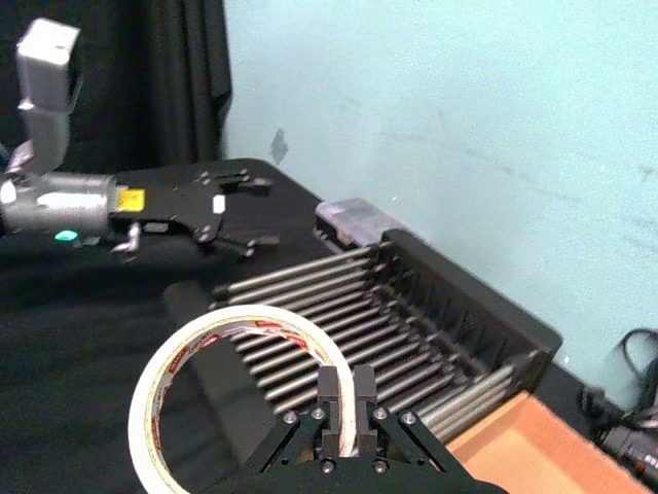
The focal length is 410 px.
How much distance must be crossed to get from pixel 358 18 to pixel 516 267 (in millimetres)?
416

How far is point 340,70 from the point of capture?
642mm

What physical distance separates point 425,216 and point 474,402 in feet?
0.987

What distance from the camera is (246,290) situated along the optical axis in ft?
1.267

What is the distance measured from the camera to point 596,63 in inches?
13.63

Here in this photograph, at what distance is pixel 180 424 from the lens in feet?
1.104

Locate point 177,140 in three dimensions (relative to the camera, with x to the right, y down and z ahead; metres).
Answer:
(-0.386, -0.282, 1.009)

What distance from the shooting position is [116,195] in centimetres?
36.6

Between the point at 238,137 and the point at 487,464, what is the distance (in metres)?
0.926

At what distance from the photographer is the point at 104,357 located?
0.388 meters

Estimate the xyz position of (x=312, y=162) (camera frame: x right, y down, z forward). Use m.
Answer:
(-0.037, -0.173, 0.770)

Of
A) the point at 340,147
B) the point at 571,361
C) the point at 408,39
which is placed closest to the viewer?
the point at 571,361

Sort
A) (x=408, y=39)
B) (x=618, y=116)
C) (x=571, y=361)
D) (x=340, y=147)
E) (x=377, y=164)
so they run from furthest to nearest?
(x=340, y=147), (x=377, y=164), (x=408, y=39), (x=571, y=361), (x=618, y=116)

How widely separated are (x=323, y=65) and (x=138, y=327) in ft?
1.652

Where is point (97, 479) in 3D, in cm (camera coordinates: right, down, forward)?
(-17.1, 16.5, 29.2)

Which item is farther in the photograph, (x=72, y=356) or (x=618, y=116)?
(x=72, y=356)

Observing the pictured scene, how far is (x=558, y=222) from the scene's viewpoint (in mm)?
404

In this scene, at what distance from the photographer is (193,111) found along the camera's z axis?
0.987 m

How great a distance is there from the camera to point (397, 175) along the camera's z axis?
585 millimetres

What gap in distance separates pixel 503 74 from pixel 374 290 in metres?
0.275

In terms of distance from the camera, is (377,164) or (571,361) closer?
(571,361)

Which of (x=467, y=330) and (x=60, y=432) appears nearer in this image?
(x=60, y=432)

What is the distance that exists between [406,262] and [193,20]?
0.811 metres
